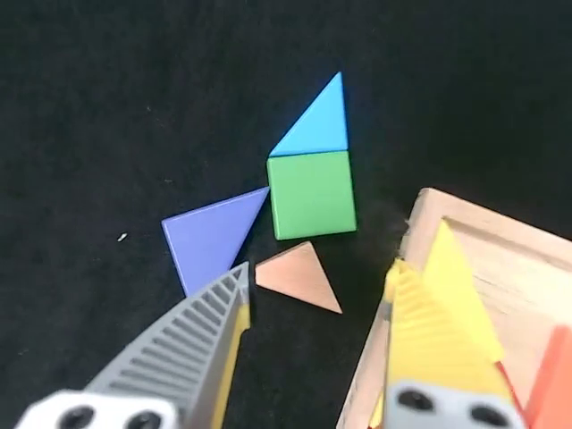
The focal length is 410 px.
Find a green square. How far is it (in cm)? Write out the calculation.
Position in the image: (310, 185)
Opposite edges: (307, 154), (316, 235)
Apparent span = sqrt((316 - 307)^2 + (235 - 154)^2) = 81 px
Physical span: about 3.3 cm
Depth = focal length * physical span / apparent span = 410 * 3.3 / 81 = 16.7 cm
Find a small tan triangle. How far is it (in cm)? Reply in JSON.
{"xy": [292, 273], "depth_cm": 16.5}
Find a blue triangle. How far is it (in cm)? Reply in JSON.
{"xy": [206, 237], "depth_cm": 16.3}
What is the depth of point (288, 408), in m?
0.18
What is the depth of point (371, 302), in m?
0.18
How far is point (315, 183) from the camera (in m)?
0.17
